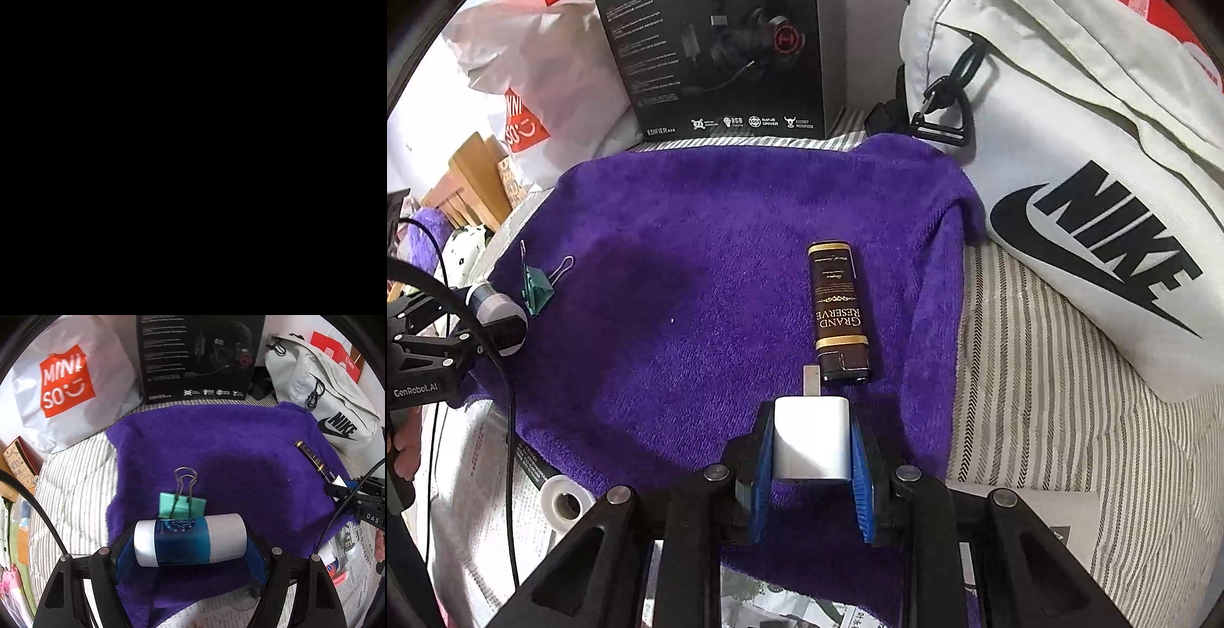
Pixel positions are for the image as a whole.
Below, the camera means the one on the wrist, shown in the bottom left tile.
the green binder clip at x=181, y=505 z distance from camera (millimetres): 131
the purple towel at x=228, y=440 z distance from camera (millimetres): 194
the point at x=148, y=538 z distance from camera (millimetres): 85
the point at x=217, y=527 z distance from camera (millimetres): 88
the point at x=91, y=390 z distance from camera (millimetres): 126
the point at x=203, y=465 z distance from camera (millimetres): 172
